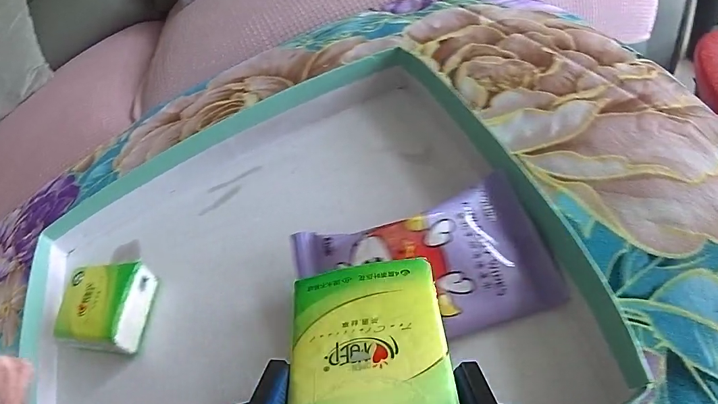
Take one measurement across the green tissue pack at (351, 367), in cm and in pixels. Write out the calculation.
Actual size ≈ 4.5 cm
Opposite edges: (290, 374), (449, 358)
Size in the image = √((449 - 290)² + (374 - 358)²) = 160 px
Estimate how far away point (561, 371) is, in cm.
14.3
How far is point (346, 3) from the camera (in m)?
0.39
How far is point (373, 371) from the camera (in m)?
0.11
